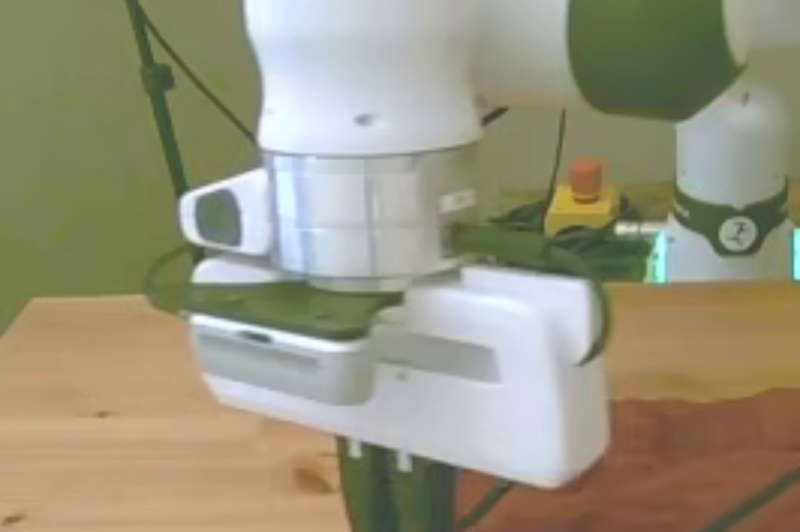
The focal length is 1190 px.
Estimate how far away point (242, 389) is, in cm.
53.5
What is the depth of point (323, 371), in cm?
50.1
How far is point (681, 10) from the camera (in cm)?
44.8
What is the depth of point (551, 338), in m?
0.432
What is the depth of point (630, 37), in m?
0.452
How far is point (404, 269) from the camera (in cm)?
44.7
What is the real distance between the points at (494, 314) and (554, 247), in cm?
3.3
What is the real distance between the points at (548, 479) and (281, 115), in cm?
16.8
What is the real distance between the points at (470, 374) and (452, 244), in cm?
5.0
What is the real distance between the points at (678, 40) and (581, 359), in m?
0.127
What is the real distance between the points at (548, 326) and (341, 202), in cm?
8.8
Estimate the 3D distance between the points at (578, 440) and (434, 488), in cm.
8.9
